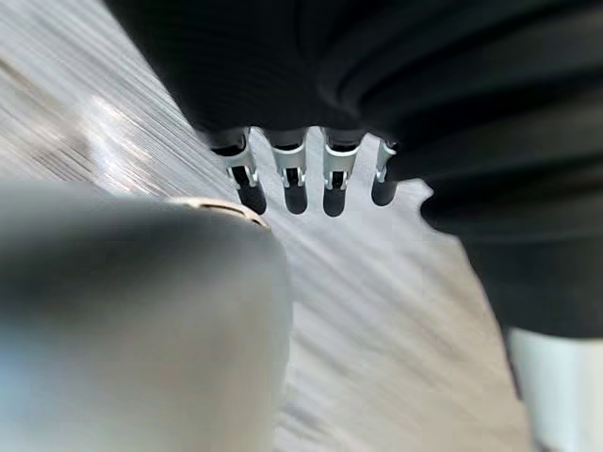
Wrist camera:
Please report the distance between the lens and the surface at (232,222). Approx. 13.9 centimeters
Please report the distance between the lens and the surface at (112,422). Approx. 8.3 centimeters
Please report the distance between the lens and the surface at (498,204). Approx. 6.2 centimeters
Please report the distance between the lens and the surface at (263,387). Approx. 13.8 centimeters
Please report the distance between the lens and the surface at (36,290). Approx. 8.0 centimeters
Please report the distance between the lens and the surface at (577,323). Approx. 7.8 centimeters
